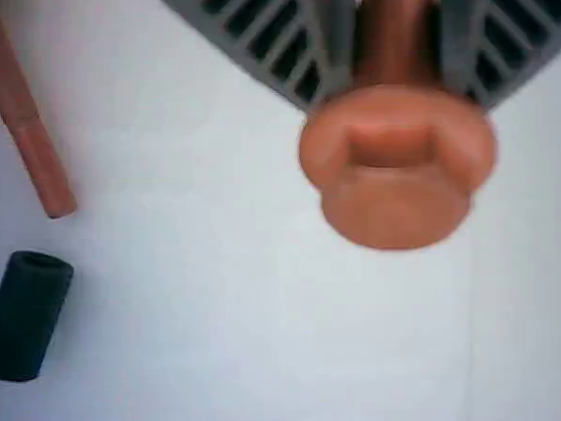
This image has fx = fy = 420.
(1) Along the viewing direction, how far away is the point at (x=530, y=332)?
a) 13 cm
b) 24 cm
Solution: b
(2) Quick one: depth of the point at (x=163, y=249)?
a) 28 cm
b) 56 cm
Solution: a
(3) How far apart are the point at (x=299, y=407) and the point at (x=524, y=121) in real space, point to point?
a) 22 cm
b) 6 cm
c) 44 cm
d) 11 cm
Solution: a
(4) distance from camera to the point at (x=194, y=281)?
a) 15 cm
b) 49 cm
c) 9 cm
d) 27 cm
Solution: d
